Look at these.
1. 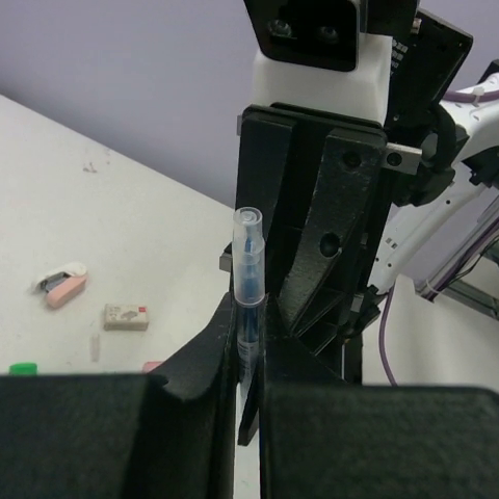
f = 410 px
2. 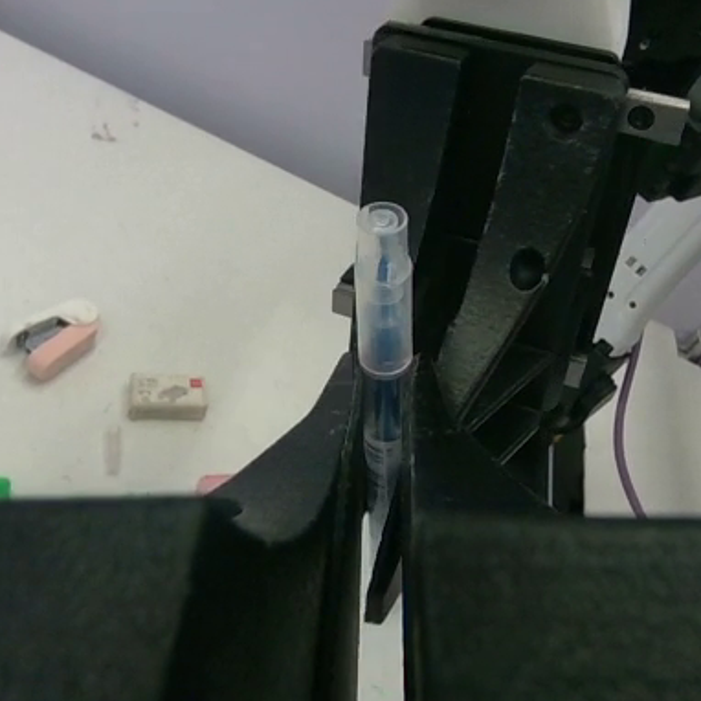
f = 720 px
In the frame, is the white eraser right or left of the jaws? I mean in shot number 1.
left

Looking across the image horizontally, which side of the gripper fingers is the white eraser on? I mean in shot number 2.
left

